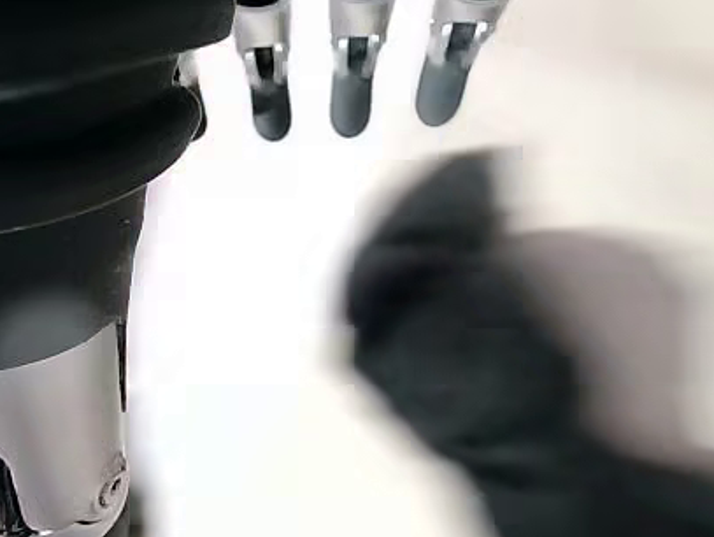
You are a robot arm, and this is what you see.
**The point at <113, 253> vs the point at <658, 323>: is the first one nearer the camera?**
yes

**Please give distance of the point at <113, 253> from the point at <341, 51>. In meters, please.**
0.103 m

**distance from the point at <658, 323> to the point at <104, 102> (meters)?**
0.338 m

**Find the distance between the point at <341, 20> and the camera. In meters, please.**
0.144 m

**Estimate depth: the point at <104, 102>. In meters, please.**
0.059 m

**Work out whether the point at <341, 51> or the point at <13, 158> is the more distant one.**
the point at <341, 51>

**How far does the point at <6, 248> lie from the point of view of this shot (meters)?**
0.062 m

**Based on this photo, what's the distance between the point at <13, 158> and the point at <6, 248> (meters)?**
0.014 m

